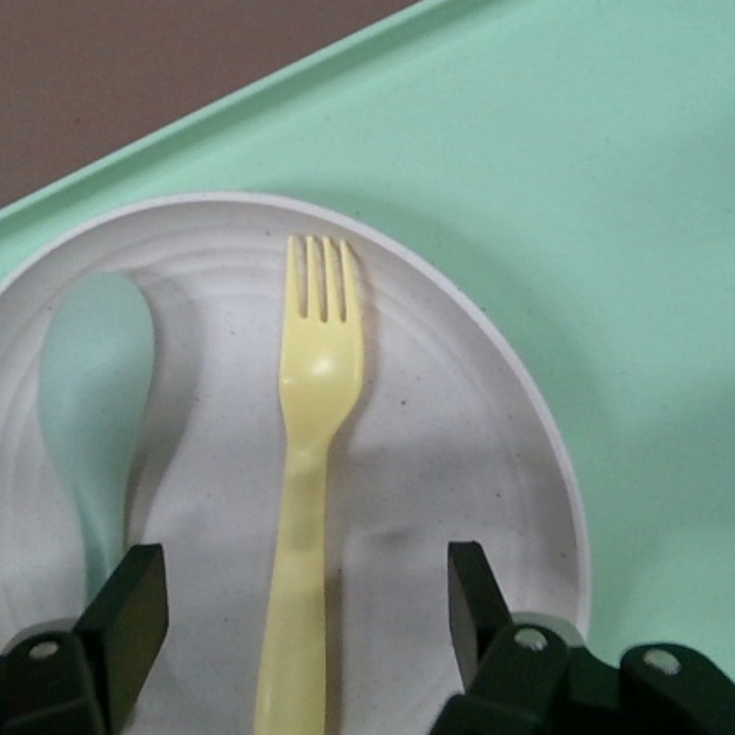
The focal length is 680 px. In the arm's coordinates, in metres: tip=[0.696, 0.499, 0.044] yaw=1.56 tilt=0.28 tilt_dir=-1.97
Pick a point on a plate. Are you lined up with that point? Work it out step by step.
Plate: pixel (450, 479)
Where the gripper would land: (343, 525)
Gap right in the picture ≈ 0.031 m
Gap up in the picture ≈ 0.015 m
Picture right, in the arm's axes = (cos(yaw), sin(yaw)) = (cos(1.56), sin(1.56)) = (0.011, 1.000)
Picture up, in the arm's axes = (-sin(yaw), cos(yaw)) = (-1.000, 0.011)
Move = gap right * picture right + gap up * picture up = 0.031 * (0.011, 1.000) + 0.015 * (-1.000, 0.011) = (-0.015, 0.031) m
New position = tip + move = (0.696, 0.499) + (-0.015, 0.031) = (0.681, 0.530) m
Length of the move = sqrt((-0.015)^2 + 0.031^2) = 0.034 m
Lined up (within 0.02 m)? 0.034 >= 0.02, so no
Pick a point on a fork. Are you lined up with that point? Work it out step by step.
Fork: pixel (312, 443)
Where the gripper would land: (343, 525)
Gap right in the picture ≈ -0.006 m
Gap up in the picture ≈ 0.026 m
Picture right, in the arm's axes = (cos(yaw), sin(yaw)) = (cos(1.56), sin(1.56)) = (0.011, 1.000)
Picture up, in the arm's axes = (-sin(yaw), cos(yaw)) = (-1.000, 0.011)
Move = gap right * picture right + gap up * picture up = -0.006 * (0.011, 1.000) + 0.026 * (-1.000, 0.011) = (-0.026, -0.006) m
New position = tip + move = (0.696, 0.499) + (-0.026, -0.006) = (0.670, 0.493) m
Length of the move = sqrt((-0.026)^2 + (-0.006)^2) = 0.027 m
Lined up (within 0.02 m)? 0.027 >= 0.02, so no
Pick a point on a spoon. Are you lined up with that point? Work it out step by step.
Spoon: pixel (101, 391)
Where the gripper would land: (343, 525)
Gap right in the picture ≈ -0.063 m
Gap up in the picture ≈ 0.041 m
Picture right, in the arm's axes = (cos(yaw), sin(yaw)) = (cos(1.56), sin(1.56)) = (0.011, 1.000)
Picture up, in the arm's axes = (-sin(yaw), cos(yaw)) = (-1.000, 0.011)
Move = gap right * picture right + gap up * picture up = -0.063 * (0.011, 1.000) + 0.041 * (-1.000, 0.011) = (-0.042, -0.063) m
New position = tip + move = (0.696, 0.499) + (-0.042, -0.063) = (0.654, 0.436) m
Length of the move = sqrt((-0.042)^2 + (-0.063)^2) = 0.076 m
Lined up (within 0.02 m)? 0.076 >= 0.02, so no
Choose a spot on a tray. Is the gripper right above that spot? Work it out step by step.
Tray: pixel (694, 249)
Where the gripper would land: (343, 525)
Gap right in the picture ≈ 0.096 m
Gap up in the picture ≈ 0.078 m
Picture right, in the arm's axes = (cos(yaw), sin(yaw)) = (cos(1.56), sin(1.56)) = (0.011, 1.000)
Picture up, in the arm's axes = (-sin(yaw), cos(yaw)) = (-1.000, 0.011)
Move = gap right * picture right + gap up * picture up = 0.096 * (0.011, 1.000) + 0.078 * (-1.000, 0.011) = (-0.077, 0.097) m
New position = tip + move = (0.696, 0.499) + (-0.077, 0.097) = (0.619, 0.596) m
Length of the move = sqrt((-0.077)^2 + 0.097^2) = 0.124 m
Lined up (within 0.02 m)? 0.124 >= 0.02, so no
